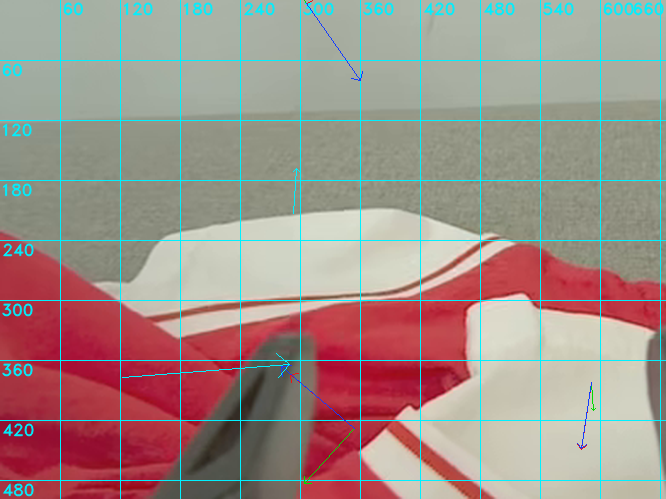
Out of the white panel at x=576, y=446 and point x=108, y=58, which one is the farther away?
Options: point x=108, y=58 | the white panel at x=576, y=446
point x=108, y=58
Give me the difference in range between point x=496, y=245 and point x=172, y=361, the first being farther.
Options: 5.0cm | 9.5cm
5.0cm
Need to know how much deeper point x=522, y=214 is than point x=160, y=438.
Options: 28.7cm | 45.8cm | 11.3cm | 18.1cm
11.3cm
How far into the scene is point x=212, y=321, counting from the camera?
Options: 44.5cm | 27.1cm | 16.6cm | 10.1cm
27.1cm
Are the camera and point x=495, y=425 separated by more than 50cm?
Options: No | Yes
No
